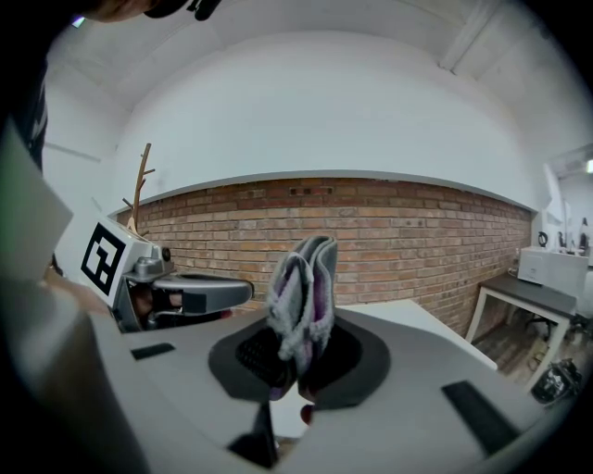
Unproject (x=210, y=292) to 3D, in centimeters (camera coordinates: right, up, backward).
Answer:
(-8.4, -5.2, -11.5)

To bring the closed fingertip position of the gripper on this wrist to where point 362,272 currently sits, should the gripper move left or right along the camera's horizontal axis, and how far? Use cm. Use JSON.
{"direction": "right", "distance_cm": 34.2}

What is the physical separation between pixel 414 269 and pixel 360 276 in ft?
1.11

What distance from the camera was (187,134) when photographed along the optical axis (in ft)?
2.08

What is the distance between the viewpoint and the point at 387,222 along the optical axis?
2.219 ft

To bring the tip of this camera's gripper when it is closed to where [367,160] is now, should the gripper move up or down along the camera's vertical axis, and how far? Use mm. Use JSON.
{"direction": "up", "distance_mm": 395}

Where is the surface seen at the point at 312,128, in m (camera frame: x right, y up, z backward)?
(0.062, 0.517, -0.565)

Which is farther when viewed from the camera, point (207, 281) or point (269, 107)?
point (269, 107)

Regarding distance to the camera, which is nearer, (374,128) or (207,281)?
(207,281)

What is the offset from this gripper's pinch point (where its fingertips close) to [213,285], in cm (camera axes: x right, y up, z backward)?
(-7.6, 0.6, -1.3)

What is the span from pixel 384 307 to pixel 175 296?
0.84 m

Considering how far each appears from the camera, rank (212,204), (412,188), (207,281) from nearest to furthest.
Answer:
(207,281)
(412,188)
(212,204)

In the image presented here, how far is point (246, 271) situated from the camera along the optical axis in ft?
2.50

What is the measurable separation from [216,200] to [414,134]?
1190 mm

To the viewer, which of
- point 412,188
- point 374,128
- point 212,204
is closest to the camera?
point 374,128

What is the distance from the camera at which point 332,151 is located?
22.07 inches

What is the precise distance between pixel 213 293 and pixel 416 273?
948mm

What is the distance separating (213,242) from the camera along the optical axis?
30.88 inches

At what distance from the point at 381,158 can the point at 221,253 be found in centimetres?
98.5

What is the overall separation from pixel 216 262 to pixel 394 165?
3.593ft

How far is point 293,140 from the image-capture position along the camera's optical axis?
1.889 feet

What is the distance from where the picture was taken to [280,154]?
0.58m

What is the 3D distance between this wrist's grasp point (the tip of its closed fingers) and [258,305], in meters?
0.77

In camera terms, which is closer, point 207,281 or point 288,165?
point 207,281

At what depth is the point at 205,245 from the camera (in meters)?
0.79

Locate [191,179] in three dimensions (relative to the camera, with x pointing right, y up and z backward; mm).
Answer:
(-609, 327, -641)

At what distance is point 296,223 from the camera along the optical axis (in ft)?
2.38
